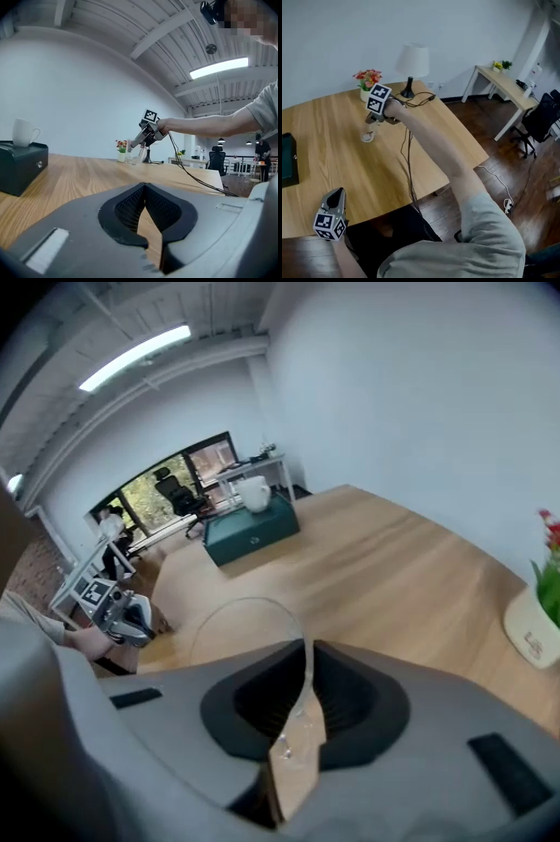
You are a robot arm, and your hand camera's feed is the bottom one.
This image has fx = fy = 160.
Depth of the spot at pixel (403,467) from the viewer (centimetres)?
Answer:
About 72.8 centimetres.
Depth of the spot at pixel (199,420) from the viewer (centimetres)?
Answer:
About 225.9 centimetres.
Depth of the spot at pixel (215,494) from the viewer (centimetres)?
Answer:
About 324.0 centimetres.
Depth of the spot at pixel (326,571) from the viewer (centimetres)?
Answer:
About 32.4 centimetres.
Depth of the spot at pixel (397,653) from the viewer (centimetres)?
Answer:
About 17.8 centimetres.
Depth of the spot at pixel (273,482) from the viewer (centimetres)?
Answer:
About 321.6 centimetres.
